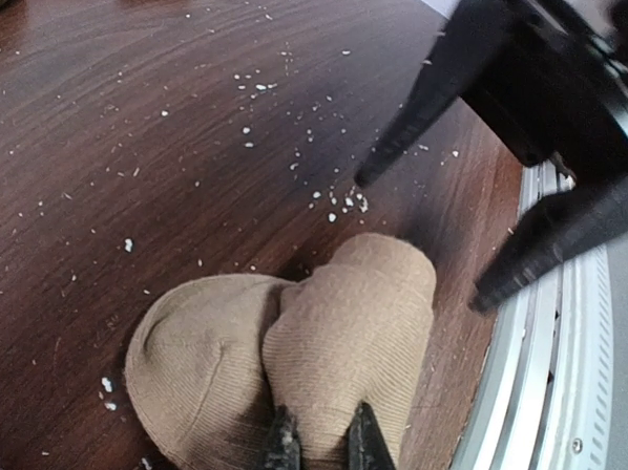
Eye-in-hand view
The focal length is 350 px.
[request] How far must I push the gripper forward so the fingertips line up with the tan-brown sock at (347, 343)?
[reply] ~6 millimetres.
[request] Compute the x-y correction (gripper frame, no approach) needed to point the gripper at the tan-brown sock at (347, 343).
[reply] Right by 6 millimetres; up by 26 millimetres.
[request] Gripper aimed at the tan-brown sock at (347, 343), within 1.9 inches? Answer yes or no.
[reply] Yes.
